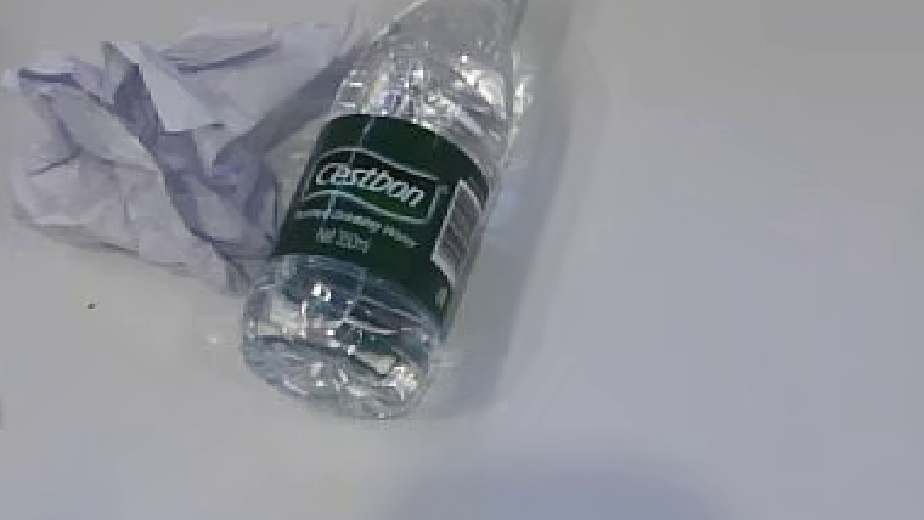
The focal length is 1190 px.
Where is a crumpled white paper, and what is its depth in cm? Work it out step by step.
Position in the image: (156, 137)
Edge pixels: (181, 36), (189, 274)
Size in the image = √((189 − 181)² + (274 − 36)²) = 238 px
Actual size ≈ 7.9 cm
Depth = focal length × actual size / size in the image = 1190 × 7.9 / 238 = 39.5 cm
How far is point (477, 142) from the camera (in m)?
0.39
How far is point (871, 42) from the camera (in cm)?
42.5
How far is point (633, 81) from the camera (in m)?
0.44
